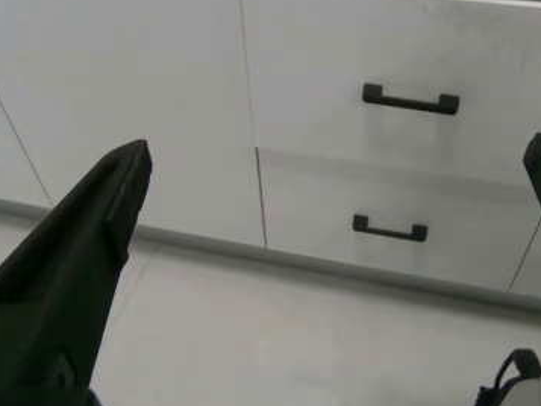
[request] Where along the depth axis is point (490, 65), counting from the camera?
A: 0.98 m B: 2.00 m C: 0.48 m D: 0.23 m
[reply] C: 0.48 m
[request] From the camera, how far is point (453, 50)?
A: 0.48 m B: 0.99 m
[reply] A: 0.48 m
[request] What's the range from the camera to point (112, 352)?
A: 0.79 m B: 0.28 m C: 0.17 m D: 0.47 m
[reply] A: 0.79 m
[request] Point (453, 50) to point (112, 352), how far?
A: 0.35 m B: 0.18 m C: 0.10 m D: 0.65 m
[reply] D: 0.65 m
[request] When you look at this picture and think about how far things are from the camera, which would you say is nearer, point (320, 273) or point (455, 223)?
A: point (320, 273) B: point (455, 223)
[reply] B: point (455, 223)
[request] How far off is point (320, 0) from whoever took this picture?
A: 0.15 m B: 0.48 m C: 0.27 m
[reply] B: 0.48 m
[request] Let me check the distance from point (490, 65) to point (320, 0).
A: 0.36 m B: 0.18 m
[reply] B: 0.18 m
